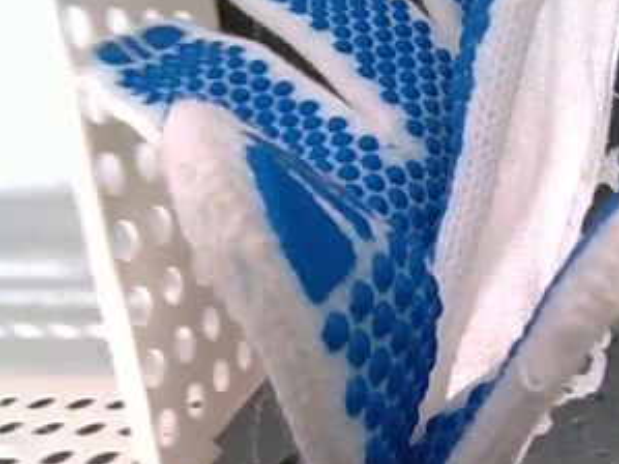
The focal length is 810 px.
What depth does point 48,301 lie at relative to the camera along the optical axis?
10.98 inches

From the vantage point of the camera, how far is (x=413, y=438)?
9.2 cm

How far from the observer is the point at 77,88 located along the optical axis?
16.6 cm

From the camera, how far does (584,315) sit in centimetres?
7.0

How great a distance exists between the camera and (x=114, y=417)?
244 millimetres

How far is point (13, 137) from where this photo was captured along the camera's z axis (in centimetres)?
26.6

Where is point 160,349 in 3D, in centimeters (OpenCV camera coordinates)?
(-3.3, 2.7, 18.8)

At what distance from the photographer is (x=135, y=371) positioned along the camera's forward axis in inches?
6.94

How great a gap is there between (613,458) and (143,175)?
152 millimetres

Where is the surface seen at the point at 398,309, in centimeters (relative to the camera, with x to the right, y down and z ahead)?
(1.0, 0.9, 8.9)

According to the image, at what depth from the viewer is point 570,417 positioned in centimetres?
22.7

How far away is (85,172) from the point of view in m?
0.168

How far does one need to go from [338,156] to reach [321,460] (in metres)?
0.052

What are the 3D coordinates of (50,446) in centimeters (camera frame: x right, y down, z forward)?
(-7.2, 6.0, 23.2)

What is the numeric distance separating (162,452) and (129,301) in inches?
1.37

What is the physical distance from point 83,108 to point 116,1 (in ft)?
0.110

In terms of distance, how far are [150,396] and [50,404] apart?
0.312 ft
